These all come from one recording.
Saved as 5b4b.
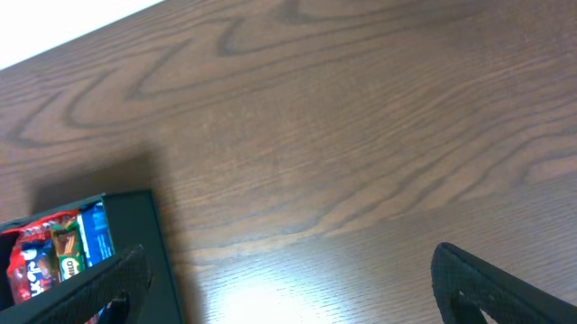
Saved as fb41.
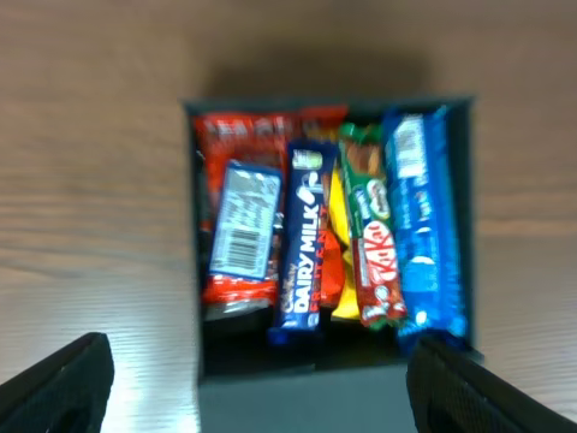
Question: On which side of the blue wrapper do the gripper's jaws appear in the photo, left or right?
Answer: Left

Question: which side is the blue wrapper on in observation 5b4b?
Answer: Left

